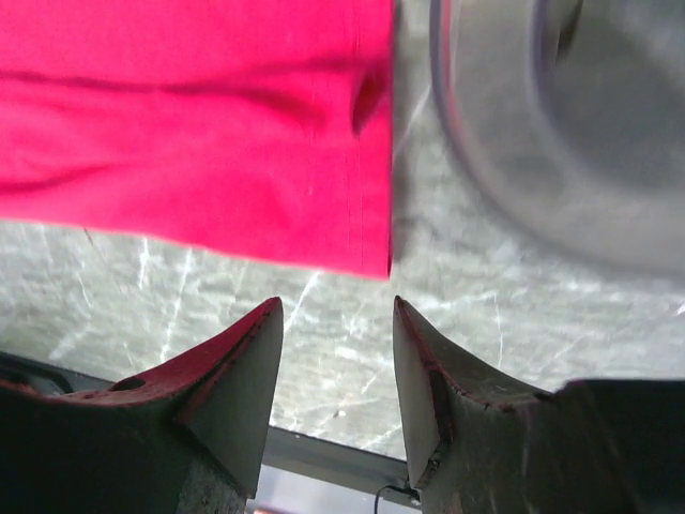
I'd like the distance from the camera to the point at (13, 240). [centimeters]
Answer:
Depth: 30.2 cm.
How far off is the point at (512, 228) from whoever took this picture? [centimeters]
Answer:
About 18.8 cm.
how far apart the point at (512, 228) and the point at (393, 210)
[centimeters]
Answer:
That's roughly 5.4 cm.
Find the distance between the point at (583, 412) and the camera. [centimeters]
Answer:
I'd estimate 3.3 cm.
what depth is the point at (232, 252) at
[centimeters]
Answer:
That's 23.2 cm.
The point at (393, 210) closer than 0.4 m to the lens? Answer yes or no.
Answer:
Yes
